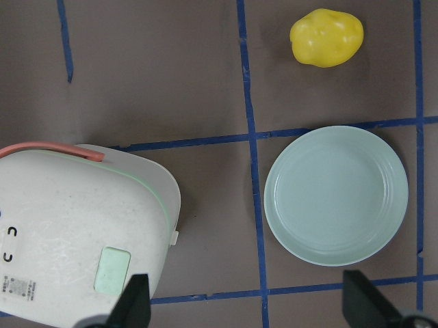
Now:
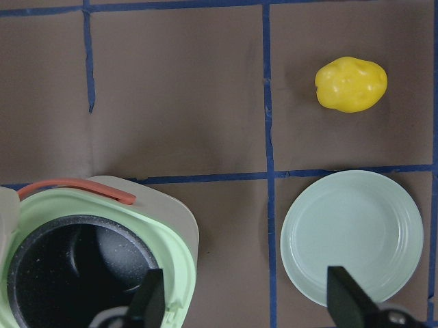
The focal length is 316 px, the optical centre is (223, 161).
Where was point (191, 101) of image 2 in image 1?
[169, 66]
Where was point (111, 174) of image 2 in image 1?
[94, 143]
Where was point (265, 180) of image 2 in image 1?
[247, 142]
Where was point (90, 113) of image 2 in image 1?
[70, 82]
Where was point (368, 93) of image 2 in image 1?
[344, 45]
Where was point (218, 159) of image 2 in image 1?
[199, 123]
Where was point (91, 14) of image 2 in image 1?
out of view
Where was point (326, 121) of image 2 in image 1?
[305, 78]
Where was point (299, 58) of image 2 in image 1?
[274, 15]
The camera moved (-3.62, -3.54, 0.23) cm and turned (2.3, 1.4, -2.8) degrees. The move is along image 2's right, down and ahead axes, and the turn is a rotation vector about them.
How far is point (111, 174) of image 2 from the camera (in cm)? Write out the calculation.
In image 1: (94, 143)
Lens distortion: small
Without the rotation = (94, 143) rotated by (-2.3, -1.4, 2.8) degrees = (86, 149)
Parallax in x = 86 - 111 = -25 px
Pixels from centre = 86 - 223 = -137 px
Depth = (focal length * move right - pixels from centre * move ahead) / parallax = (316 * (-3.62) - (-137) * 0.23) / (-25) = (-1143.92 - (-31.51)) / (-25) = -1112.41 / (-25) = 44.5 cm
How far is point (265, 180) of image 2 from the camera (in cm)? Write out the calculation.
In image 1: (247, 142)
Lens distortion: small
Without the rotation = (247, 142) rotated by (-2.3, -1.4, 2.8) degrees = (240, 156)
Parallax in x = 240 - 265 = -25 px
Pixels from centre = 240 - 223 = 17 px
Depth = (focal length * move right - pixels from centre * move ahead) / parallax = (316 * (-3.62) - 17 * 0.23) / (-25) = (-1143.92 - 3.91) / (-25) = -1147.83 / (-25) = 45.9 cm
